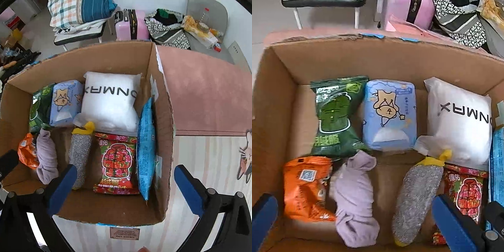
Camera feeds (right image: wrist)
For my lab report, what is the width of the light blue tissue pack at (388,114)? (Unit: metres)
0.073 m.
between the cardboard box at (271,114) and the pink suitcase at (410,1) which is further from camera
The pink suitcase.
